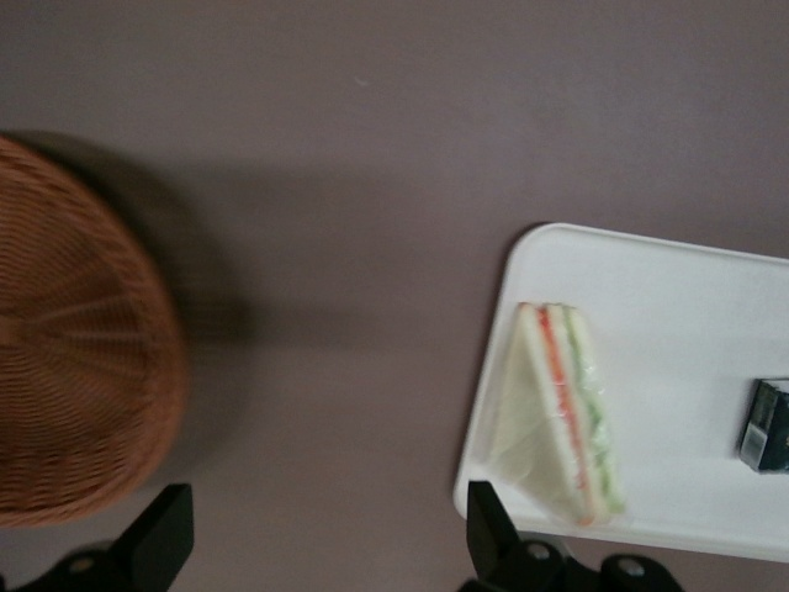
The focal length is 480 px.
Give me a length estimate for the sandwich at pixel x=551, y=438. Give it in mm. 148
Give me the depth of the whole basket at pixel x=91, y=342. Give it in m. 0.36
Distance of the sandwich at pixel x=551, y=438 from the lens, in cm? 32
